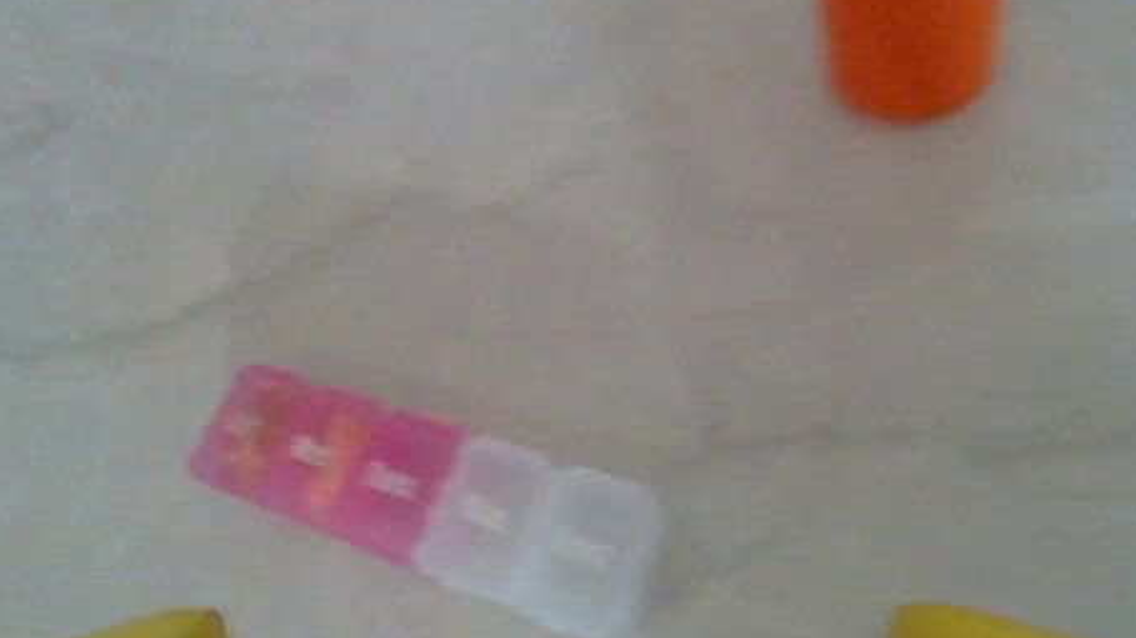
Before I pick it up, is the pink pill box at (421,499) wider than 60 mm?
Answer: No
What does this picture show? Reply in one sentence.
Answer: A pink and clear pill organizer lies on a pale, marble-patterned surface, with part of an orange object at the top and yellow gripper tips at the bottom edge.
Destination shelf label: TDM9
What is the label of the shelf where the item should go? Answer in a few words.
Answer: TDM9
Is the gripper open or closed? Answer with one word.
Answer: Open
